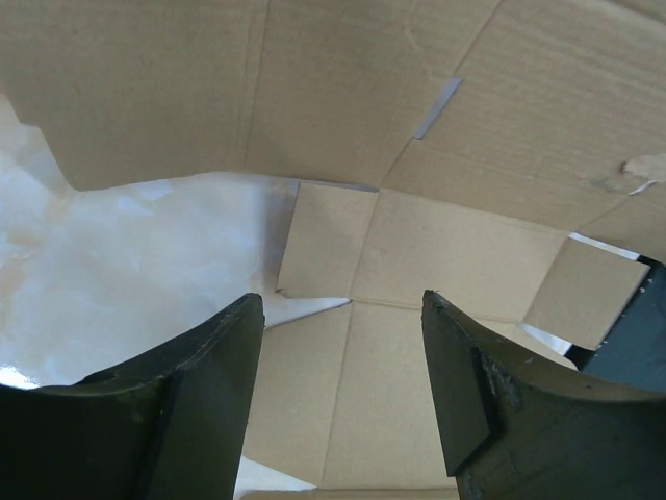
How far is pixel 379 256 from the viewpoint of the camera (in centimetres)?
20.0

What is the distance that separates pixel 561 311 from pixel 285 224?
0.533ft

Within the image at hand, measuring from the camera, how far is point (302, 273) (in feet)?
0.641

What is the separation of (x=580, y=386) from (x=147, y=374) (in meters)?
0.076

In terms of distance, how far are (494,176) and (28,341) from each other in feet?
0.665

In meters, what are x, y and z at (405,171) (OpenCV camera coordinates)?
(0.029, -0.034, 0.176)

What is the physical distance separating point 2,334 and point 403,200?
0.175 metres

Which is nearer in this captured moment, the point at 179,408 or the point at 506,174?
the point at 179,408

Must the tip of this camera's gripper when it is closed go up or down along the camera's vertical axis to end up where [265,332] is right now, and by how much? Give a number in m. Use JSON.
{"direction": "down", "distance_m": 0.020}

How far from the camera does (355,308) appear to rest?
0.692 feet

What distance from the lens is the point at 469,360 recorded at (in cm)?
9.1

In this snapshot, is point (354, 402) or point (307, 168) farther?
point (354, 402)

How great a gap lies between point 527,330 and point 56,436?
0.781 feet

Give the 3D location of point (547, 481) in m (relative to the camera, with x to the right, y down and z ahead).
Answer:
(0.033, 0.036, 0.062)

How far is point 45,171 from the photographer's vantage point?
0.515 ft

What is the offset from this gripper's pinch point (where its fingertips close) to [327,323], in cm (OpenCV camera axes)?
(-0.7, 1.8, 5.7)

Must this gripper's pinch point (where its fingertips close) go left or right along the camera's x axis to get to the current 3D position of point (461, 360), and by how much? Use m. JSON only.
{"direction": "right", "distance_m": 0.029}

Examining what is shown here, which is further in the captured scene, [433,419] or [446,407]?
[433,419]

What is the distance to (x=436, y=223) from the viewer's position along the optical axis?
0.199 metres

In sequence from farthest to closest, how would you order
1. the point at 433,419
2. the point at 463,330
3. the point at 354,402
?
the point at 433,419 > the point at 354,402 > the point at 463,330

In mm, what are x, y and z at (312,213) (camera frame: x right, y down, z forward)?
(-12, -17, 187)

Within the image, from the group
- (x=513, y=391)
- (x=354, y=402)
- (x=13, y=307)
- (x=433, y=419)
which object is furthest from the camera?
(x=433, y=419)

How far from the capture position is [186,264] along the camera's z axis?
0.179m

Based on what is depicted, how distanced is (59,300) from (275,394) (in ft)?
0.336

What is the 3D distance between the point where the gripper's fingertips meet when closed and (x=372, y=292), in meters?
0.060

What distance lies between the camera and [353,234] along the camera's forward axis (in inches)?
7.64

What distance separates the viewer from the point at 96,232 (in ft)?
0.542
